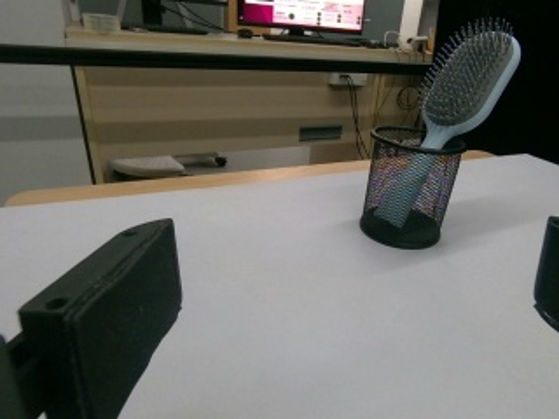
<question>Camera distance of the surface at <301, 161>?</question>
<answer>Around 232.1 centimeters.</answer>
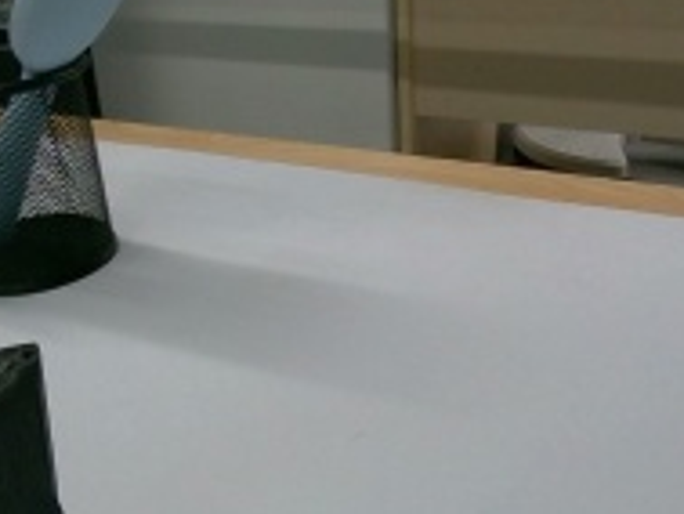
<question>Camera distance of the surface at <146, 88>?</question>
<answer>Around 183.3 centimeters.</answer>
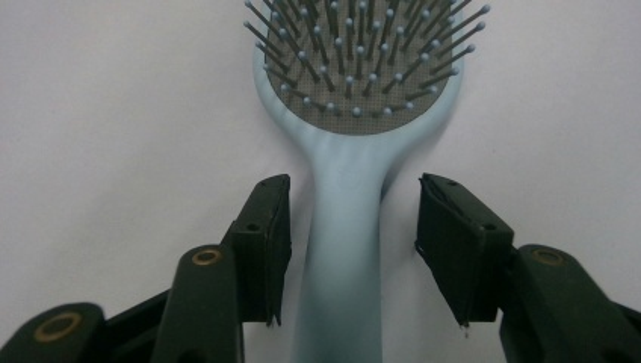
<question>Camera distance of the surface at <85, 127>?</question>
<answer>Around 12.9 centimeters.</answer>
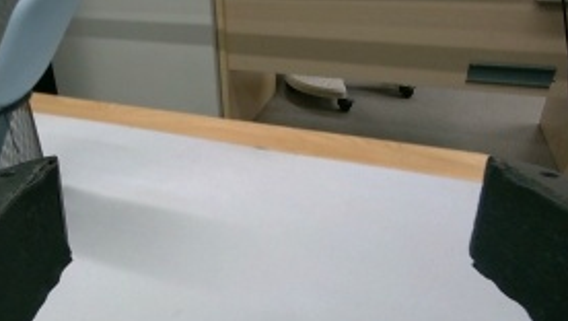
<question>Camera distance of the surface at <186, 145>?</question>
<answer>Around 47.4 centimeters.</answer>
